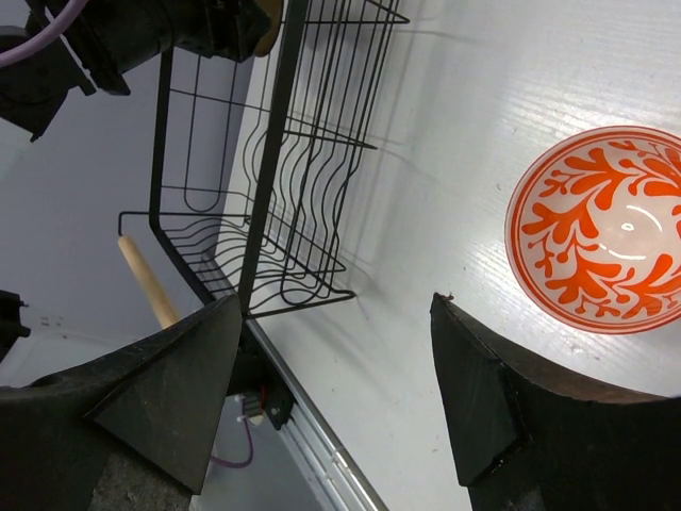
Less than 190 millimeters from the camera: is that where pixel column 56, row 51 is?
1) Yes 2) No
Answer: 2
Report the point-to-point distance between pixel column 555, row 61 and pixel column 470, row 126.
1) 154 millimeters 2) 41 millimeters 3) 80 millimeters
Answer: 3
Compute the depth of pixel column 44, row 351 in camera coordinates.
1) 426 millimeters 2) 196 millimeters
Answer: 1
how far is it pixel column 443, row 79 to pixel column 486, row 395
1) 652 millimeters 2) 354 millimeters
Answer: 2
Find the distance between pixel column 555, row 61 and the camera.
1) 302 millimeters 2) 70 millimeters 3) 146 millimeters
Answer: 1
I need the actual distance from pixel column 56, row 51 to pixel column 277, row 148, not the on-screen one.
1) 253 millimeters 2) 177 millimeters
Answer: 2
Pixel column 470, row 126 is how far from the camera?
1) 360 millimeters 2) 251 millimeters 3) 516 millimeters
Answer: 1
